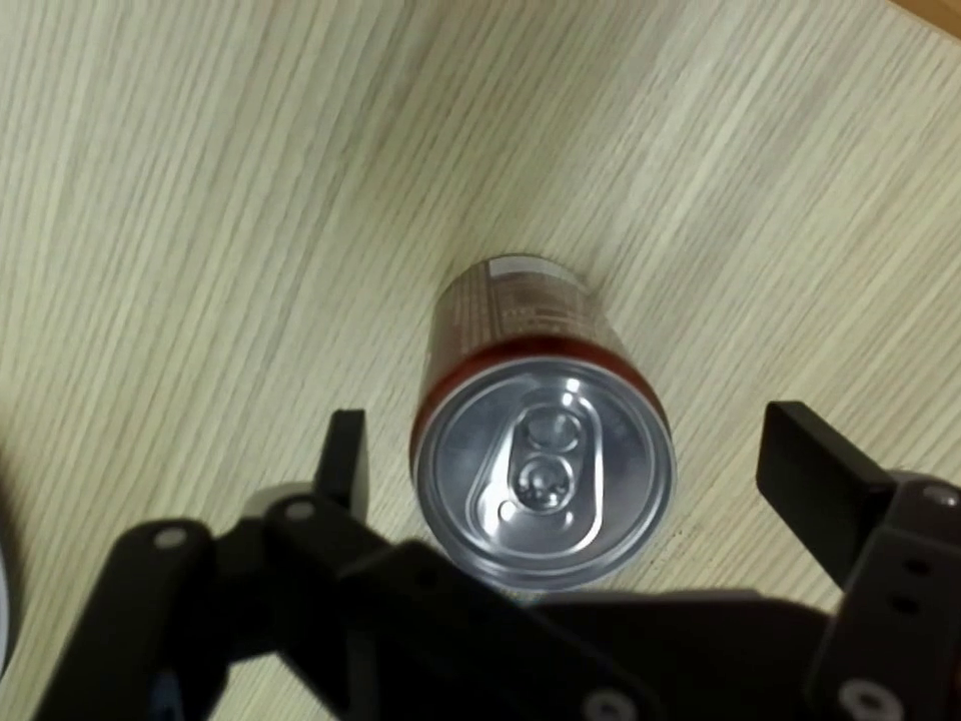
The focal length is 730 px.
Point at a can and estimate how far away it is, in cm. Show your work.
Position in the image: (543, 447)
Edge pixels: (418, 495), (632, 363)
Size in pixels = sqrt((632 - 418)**2 + (495 - 363)**2) = 251 px
Physical size ~ 5.2 cm
Depth = focal length * physical size / size in pixels = 730 * 5.2 / 251 = 15.1 cm
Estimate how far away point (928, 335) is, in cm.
24.1
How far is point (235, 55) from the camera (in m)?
0.226
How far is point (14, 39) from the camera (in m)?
0.229
